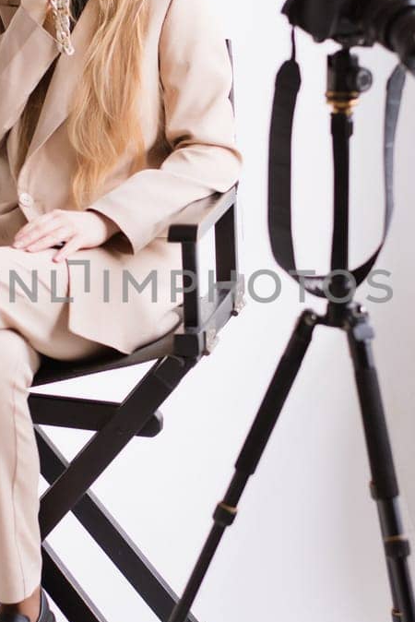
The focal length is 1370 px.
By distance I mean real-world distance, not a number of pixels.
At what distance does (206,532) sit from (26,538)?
1181 mm

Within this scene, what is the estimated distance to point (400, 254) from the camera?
10.8 ft

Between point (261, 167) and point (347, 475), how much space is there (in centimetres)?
74

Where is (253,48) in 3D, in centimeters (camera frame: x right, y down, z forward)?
(10, -60, 312)

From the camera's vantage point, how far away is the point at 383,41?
1536mm

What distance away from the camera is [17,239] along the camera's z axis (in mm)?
2113

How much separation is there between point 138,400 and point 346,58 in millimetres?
674

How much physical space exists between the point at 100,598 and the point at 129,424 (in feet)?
3.25

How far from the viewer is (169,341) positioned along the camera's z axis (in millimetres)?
2134

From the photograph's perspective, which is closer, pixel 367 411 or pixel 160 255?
pixel 367 411

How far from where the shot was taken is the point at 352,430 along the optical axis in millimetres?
3236

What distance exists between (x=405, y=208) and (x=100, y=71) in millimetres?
1217

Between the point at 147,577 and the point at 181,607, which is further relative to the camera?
the point at 147,577

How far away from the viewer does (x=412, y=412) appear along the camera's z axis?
3.27 metres

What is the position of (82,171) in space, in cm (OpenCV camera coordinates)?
(-21, -23, 227)

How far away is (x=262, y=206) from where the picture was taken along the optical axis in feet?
10.4

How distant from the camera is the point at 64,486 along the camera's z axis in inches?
81.7

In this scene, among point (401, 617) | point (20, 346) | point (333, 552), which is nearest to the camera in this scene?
point (401, 617)

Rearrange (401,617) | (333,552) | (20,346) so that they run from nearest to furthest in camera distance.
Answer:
(401,617), (20,346), (333,552)

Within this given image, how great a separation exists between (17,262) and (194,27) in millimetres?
523

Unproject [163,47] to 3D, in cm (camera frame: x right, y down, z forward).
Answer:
(-7, -44, 227)

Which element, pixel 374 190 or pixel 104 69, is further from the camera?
pixel 374 190

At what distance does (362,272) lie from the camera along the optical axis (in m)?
1.70
